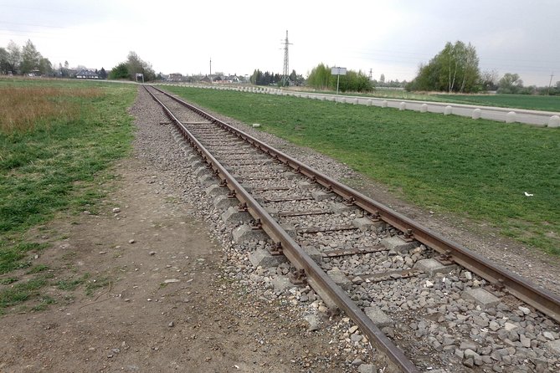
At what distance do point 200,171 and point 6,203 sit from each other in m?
3.45

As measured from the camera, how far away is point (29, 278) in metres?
4.31

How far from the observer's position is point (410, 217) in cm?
641

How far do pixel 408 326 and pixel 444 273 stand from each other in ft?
3.77

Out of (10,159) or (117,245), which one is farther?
(10,159)

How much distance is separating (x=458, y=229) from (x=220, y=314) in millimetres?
3915

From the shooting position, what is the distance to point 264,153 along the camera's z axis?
1092 centimetres

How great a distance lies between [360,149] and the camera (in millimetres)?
12344

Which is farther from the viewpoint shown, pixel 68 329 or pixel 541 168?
pixel 541 168

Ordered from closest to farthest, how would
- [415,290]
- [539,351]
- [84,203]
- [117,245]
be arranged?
[539,351] < [415,290] < [117,245] < [84,203]

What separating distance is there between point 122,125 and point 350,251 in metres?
14.6

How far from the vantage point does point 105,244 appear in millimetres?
5215

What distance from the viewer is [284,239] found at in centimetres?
479

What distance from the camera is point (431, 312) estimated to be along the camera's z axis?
3758mm

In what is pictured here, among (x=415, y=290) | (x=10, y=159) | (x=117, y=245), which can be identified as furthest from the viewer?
(x=10, y=159)

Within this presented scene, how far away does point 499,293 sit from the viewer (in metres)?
4.01

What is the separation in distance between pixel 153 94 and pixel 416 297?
42.5 meters

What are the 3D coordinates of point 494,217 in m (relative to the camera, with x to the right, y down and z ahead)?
(3.44, 0.50, 6.55)

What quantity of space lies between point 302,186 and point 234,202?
1.65m

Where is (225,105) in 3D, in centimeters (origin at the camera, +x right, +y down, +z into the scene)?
(-387, -574, 2900)

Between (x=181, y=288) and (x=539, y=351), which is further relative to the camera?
(x=181, y=288)

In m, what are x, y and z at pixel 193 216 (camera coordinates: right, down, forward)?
(-1.33, 0.46, 6.29)

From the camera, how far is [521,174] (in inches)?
375
